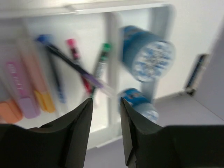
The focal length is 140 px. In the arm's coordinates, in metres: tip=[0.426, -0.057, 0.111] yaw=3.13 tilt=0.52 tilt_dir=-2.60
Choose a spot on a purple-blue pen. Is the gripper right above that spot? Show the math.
Purple-blue pen: at (75, 68)
Spot straight below the gripper: (83, 67)
Error right in the picture ≈ -0.012 m
Error up in the picture ≈ 0.002 m
Picture right, in the arm's axes = (cos(yaw), sin(yaw)) = (cos(3.13), sin(3.13)) = (-1.000, 0.012)
Picture up, in the arm's axes = (-sin(yaw), cos(yaw)) = (-0.012, -1.000)
Move = error right · picture right + error up · picture up = -0.012 · (-1.000, 0.012) + 0.002 · (-0.012, -1.000) = (0.012, -0.002) m
Target = tip + move = (0.426, -0.057) + (0.012, -0.002) = (0.438, -0.059) m
Distance to move = √(0.012² + (-0.002)²) = 0.012 m
Lined up (within 0.02 m)? 0.012 < 0.02, so yes
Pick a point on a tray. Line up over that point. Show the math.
Tray: at (113, 39)
Spot straight below the gripper: (83, 67)
Error right in the picture ≈ 0.048 m
Error up in the picture ≈ 0.040 m
Picture right, in the arm's axes = (cos(yaw), sin(yaw)) = (cos(3.13), sin(3.13)) = (-1.000, 0.012)
Picture up, in the arm's axes = (-sin(yaw), cos(yaw)) = (-0.012, -1.000)
Move = error right · picture right + error up · picture up = 0.048 · (-1.000, 0.012) + 0.040 · (-0.012, -1.000) = (-0.048, -0.039) m
Target = tip + move = (0.426, -0.057) + (-0.048, -0.039) = (0.378, -0.096) m
Distance to move = √((-0.048)² + (-0.039)²) = 0.062 m
Already lined up (within 0.02 m)? 0.062 ≥ 0.02, so no
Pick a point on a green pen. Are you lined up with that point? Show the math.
Green pen: at (101, 63)
Spot straight below the gripper: (83, 67)
Error right in the picture ≈ 0.032 m
Error up in the picture ≈ -0.003 m
Picture right, in the arm's axes = (cos(yaw), sin(yaw)) = (cos(3.13), sin(3.13)) = (-1.000, 0.012)
Picture up, in the arm's axes = (-sin(yaw), cos(yaw)) = (-0.012, -1.000)
Move = error right · picture right + error up · picture up = 0.032 · (-1.000, 0.012) + (-0.003) · (-0.012, -1.000) = (-0.032, 0.003) m
Target = tip + move = (0.426, -0.057) + (-0.032, 0.003) = (0.394, -0.054) m
Distance to move = √((-0.032)² + 0.003²) = 0.032 m
Lined up (within 0.02 m)? 0.032 ≥ 0.02, so no
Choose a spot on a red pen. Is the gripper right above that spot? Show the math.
Red pen: at (74, 52)
Spot straight below the gripper: (83, 67)
Error right in the picture ≈ -0.009 m
Error up in the picture ≈ 0.024 m
Picture right, in the arm's axes = (cos(yaw), sin(yaw)) = (cos(3.13), sin(3.13)) = (-1.000, 0.012)
Picture up, in the arm's axes = (-sin(yaw), cos(yaw)) = (-0.012, -1.000)
Move = error right · picture right + error up · picture up = -0.009 · (-1.000, 0.012) + 0.024 · (-0.012, -1.000) = (0.009, -0.024) m
Target = tip + move = (0.426, -0.057) + (0.009, -0.024) = (0.435, -0.081) m
Distance to move = √(0.009² + (-0.024)²) = 0.026 m
Lined up (within 0.02 m)? 0.026 ≥ 0.02, so no
